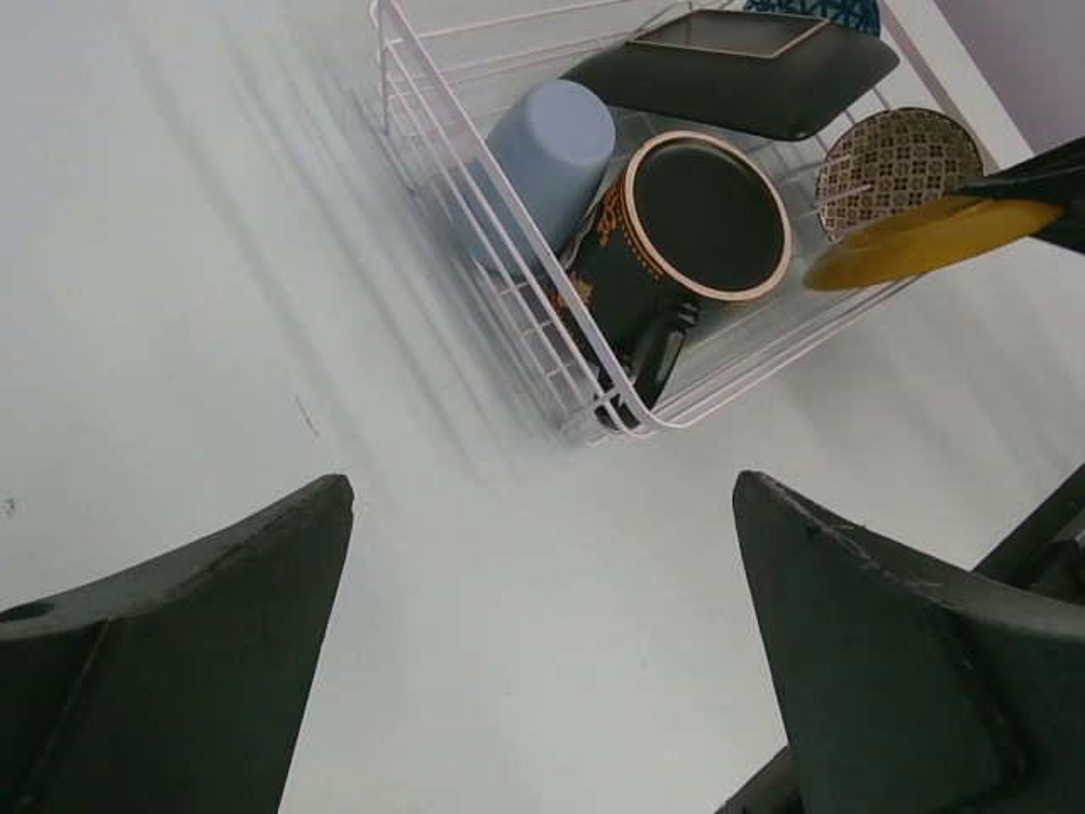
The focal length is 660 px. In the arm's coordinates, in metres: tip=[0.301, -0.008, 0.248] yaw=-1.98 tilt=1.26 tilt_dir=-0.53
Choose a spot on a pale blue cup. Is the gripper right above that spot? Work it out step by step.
Pale blue cup: pixel (551, 144)
Spot straight below the gripper: (399, 588)
Offset right in the picture ≈ 0.043 m
Offset up in the picture ≈ 0.201 m
Picture right, in the arm's axes = (cos(yaw), sin(yaw)) = (cos(-1.98), sin(-1.98)) = (-0.398, -0.917)
Picture up, in the arm's axes = (-sin(yaw), cos(yaw)) = (0.917, -0.398)
Move = offset right × picture right + offset up × picture up = 0.043 × (-0.398, -0.917) + 0.201 × (0.917, -0.398) = (0.167, -0.119) m
New position = tip + move = (0.301, -0.008) + (0.167, -0.119) = (0.468, -0.127) m
Distance to move = √(0.167² + (-0.119)²) = 0.205 m
Lined up (within 0.02 m)? 0.205 ≥ 0.02, so no
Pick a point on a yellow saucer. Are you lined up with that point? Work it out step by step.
Yellow saucer: pixel (951, 229)
Spot straight below the gripper: (399, 588)
Offset right in the picture ≈ 0.270 m
Offset up in the picture ≈ 0.186 m
Picture right, in the arm's axes = (cos(yaw), sin(yaw)) = (cos(-1.98), sin(-1.98)) = (-0.398, -0.917)
Picture up, in the arm's axes = (-sin(yaw), cos(yaw)) = (0.917, -0.398)
Move = offset right × picture right + offset up × picture up = 0.270 × (-0.398, -0.917) + 0.186 × (0.917, -0.398) = (0.063, -0.322) m
New position = tip + move = (0.301, -0.008) + (0.063, -0.322) = (0.364, -0.330) m
Distance to move = √(0.063² + (-0.322)²) = 0.328 m
Lined up (within 0.02 m)? 0.328 ≥ 0.02, so no
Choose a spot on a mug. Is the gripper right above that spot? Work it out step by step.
Mug: pixel (687, 229)
Spot straight below the gripper: (399, 588)
Offset right in the picture ≈ 0.118 m
Offset up in the picture ≈ 0.170 m
Picture right, in the arm's axes = (cos(yaw), sin(yaw)) = (cos(-1.98), sin(-1.98)) = (-0.398, -0.917)
Picture up, in the arm's axes = (-sin(yaw), cos(yaw)) = (0.917, -0.398)
Move = offset right × picture right + offset up × picture up = 0.118 × (-0.398, -0.917) + 0.170 × (0.917, -0.398) = (0.109, -0.176) m
New position = tip + move = (0.301, -0.008) + (0.109, -0.176) = (0.410, -0.184) m
Distance to move = √(0.109² + (-0.176)²) = 0.207 m
Lined up (within 0.02 m)? 0.207 ≥ 0.02, so no
